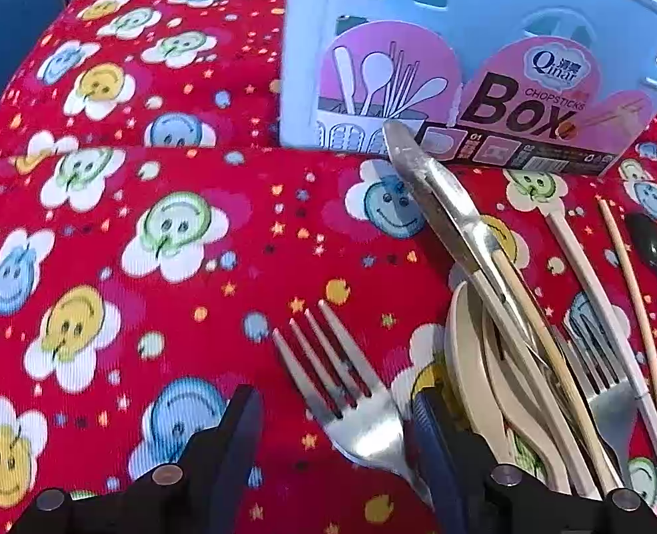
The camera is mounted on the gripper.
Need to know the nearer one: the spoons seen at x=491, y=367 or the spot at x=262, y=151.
the spoons seen at x=491, y=367
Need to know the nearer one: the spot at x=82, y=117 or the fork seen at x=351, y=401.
the fork seen at x=351, y=401
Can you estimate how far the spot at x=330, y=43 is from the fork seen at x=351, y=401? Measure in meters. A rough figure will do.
roughly 0.12 meters
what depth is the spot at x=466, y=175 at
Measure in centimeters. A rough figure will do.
roughly 17 centimeters
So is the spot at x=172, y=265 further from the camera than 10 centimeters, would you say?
yep
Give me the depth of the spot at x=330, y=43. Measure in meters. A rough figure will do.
roughly 0.13 meters
